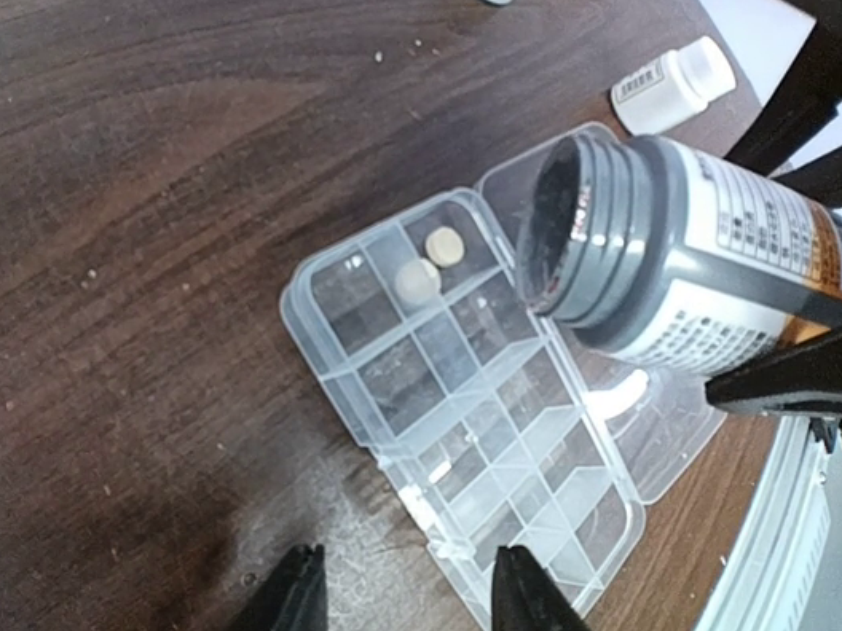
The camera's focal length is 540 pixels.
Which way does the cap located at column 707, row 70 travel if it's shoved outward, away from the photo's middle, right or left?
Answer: right
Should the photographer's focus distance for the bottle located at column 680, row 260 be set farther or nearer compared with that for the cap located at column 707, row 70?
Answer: nearer
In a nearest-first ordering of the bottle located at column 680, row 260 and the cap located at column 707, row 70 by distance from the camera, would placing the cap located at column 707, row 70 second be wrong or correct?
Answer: correct
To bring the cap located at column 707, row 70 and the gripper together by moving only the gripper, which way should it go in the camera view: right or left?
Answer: right
